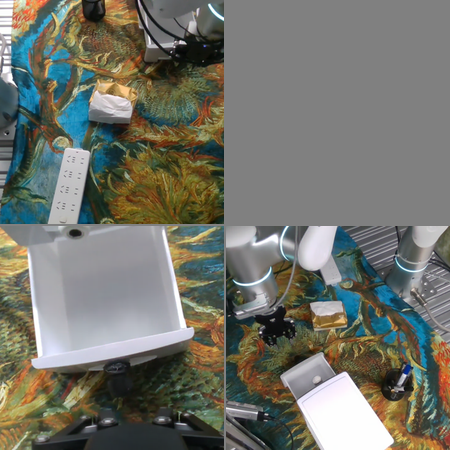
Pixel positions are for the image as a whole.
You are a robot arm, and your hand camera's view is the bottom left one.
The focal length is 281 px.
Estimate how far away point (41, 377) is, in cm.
37.6
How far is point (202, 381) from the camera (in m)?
0.35
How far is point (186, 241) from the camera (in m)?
0.40
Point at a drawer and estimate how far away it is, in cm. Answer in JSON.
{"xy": [100, 294], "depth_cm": 39.1}
